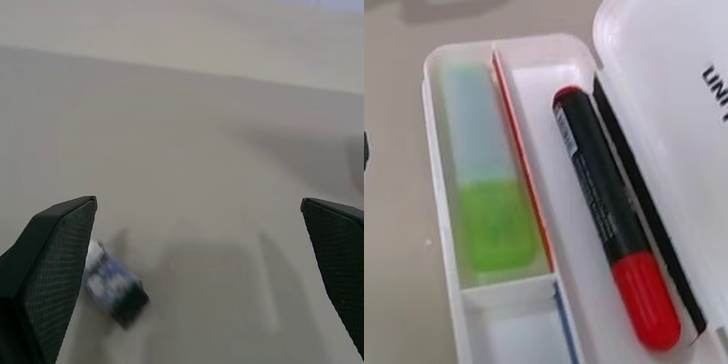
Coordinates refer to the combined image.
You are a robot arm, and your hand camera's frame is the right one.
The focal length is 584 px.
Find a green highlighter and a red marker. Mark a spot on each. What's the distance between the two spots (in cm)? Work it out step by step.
Green highlighter: pixel (491, 199), depth: about 23.9 cm
Red marker: pixel (611, 214), depth: about 23.2 cm
Difference across the image: about 4.8 cm
Depth difference = 23.9 - 23.2 = 0.7 cm
Distance = sqrt(difference across the image^2 + depth difference^2) = sqrt(4.8^2 + 0.7^2) = 4.9 cm
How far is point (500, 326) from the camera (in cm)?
21.7
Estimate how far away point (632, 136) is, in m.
0.26
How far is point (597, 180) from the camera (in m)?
0.24
